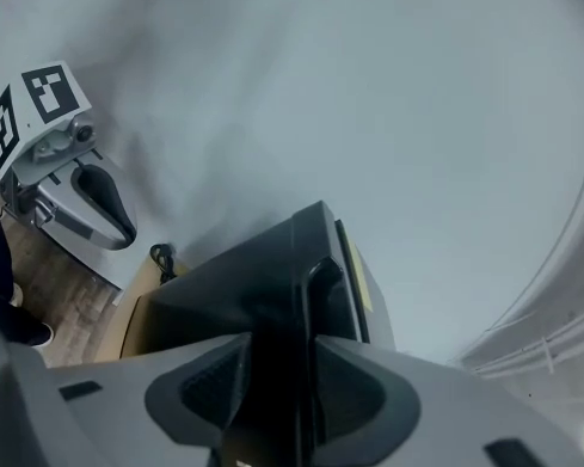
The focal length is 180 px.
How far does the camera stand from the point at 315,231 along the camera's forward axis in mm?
133

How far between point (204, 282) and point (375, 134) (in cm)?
34.0

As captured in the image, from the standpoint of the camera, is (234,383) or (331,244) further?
(331,244)

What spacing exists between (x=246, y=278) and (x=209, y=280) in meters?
0.050

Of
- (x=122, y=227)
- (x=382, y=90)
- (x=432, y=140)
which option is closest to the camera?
(x=122, y=227)

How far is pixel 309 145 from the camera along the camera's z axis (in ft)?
0.998

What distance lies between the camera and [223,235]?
0.463 m

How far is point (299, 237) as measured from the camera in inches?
5.34

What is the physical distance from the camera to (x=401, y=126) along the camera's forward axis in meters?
0.267

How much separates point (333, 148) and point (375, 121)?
8.5 cm

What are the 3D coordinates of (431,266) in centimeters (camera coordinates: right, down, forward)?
(46.9, 10.4, 52.1)

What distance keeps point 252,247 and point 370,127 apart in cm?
28.4

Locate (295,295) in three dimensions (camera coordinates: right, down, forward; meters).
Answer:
(0.002, 0.039, 0.110)

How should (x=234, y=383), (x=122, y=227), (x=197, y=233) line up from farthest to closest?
(x=197, y=233)
(x=122, y=227)
(x=234, y=383)

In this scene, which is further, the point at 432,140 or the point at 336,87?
the point at 432,140

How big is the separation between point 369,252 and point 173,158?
0.526m

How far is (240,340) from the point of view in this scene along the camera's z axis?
84mm

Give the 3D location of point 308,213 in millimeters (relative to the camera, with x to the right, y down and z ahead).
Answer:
(14, -17, 148)

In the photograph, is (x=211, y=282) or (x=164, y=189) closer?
(x=211, y=282)

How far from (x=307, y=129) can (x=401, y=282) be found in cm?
58.6

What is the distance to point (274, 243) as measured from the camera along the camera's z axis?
5.65 inches

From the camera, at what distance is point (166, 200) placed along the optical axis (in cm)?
38.8

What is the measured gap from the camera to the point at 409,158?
30.4cm
